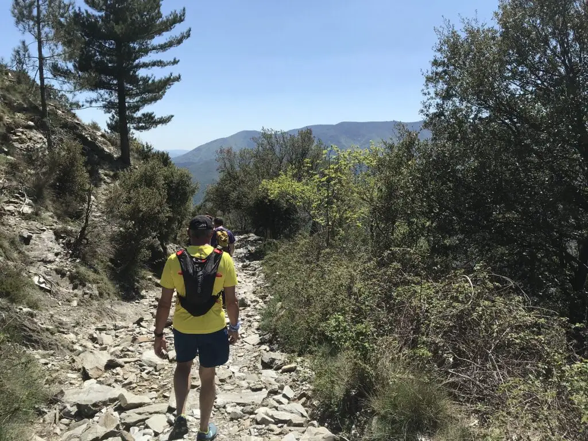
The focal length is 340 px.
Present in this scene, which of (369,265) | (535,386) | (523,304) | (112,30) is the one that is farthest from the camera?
(112,30)

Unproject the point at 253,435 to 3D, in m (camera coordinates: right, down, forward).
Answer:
(-0.46, 2.45, 3.88)

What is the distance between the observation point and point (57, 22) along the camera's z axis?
13.4 metres

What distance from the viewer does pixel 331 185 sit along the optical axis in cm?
1200

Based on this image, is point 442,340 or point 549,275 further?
point 549,275

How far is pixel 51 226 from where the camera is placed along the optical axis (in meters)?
9.02

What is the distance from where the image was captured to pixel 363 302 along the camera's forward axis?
573 centimetres

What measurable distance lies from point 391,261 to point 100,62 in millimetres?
19031

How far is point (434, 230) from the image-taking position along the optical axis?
9.10 meters

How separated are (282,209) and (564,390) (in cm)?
1913

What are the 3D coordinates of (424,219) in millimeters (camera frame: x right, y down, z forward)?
(3529, -39, 9172)

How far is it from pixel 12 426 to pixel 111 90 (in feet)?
65.7

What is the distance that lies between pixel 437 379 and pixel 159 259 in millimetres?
10714

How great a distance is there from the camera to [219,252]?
11.4 ft

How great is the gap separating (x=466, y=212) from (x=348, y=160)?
15.5ft

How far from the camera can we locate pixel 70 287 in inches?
303

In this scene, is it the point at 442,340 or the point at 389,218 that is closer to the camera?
the point at 442,340

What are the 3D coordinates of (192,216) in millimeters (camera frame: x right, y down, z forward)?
(-5737, -242, 19109)

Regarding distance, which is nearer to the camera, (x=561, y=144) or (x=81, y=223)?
(x=561, y=144)

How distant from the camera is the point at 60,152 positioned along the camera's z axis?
11.1 meters

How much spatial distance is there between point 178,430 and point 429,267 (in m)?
5.09

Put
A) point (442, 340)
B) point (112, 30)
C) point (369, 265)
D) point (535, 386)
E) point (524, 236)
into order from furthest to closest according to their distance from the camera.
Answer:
1. point (112, 30)
2. point (524, 236)
3. point (369, 265)
4. point (442, 340)
5. point (535, 386)

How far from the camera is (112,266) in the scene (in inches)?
376
